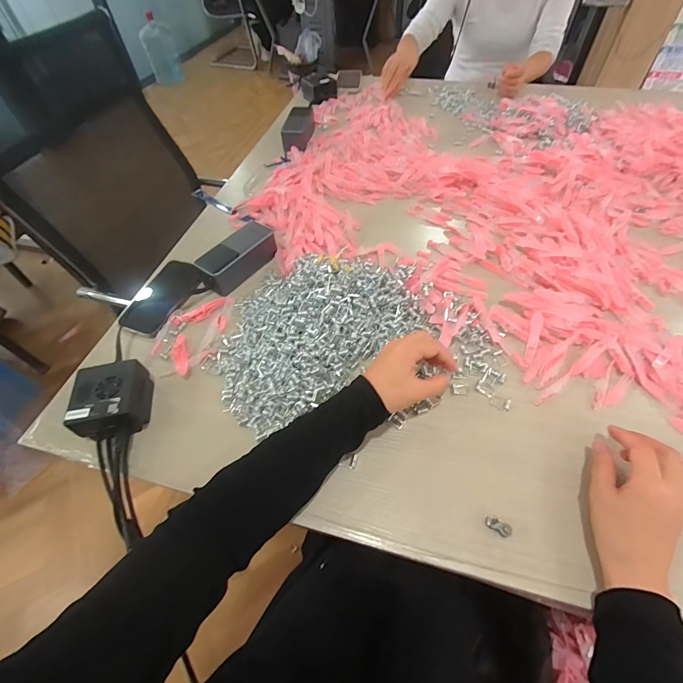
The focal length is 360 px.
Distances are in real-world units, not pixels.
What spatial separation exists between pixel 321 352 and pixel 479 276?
0.276 meters

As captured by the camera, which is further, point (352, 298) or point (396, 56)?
point (396, 56)

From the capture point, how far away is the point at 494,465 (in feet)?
1.322

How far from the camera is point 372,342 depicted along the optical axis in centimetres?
48.2

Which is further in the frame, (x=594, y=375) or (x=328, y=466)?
(x=594, y=375)

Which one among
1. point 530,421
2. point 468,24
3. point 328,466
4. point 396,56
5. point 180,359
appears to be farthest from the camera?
point 468,24

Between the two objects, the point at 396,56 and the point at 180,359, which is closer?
the point at 180,359

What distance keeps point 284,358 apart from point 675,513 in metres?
0.406

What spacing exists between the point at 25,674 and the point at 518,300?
86.2 cm

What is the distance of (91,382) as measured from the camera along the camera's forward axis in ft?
1.376

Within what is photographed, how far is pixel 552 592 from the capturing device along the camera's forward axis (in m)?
0.341

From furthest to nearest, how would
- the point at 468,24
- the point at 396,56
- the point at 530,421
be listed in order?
1. the point at 468,24
2. the point at 396,56
3. the point at 530,421

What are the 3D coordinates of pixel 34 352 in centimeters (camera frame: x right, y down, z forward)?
(-124.1, 4.1, 145.6)

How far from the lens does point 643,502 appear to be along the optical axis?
0.321 meters

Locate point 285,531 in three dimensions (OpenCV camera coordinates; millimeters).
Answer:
(-154, 516, 1000)

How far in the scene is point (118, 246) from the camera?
4.595ft

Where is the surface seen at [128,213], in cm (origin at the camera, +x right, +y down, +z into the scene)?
(-80.2, -48.2, 133.8)

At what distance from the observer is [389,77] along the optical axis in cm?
88.6

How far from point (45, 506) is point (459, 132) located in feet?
4.935

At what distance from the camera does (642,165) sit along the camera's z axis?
680mm

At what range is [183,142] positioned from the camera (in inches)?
78.75

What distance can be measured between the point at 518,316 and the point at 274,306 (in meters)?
0.341

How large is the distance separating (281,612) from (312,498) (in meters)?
0.291
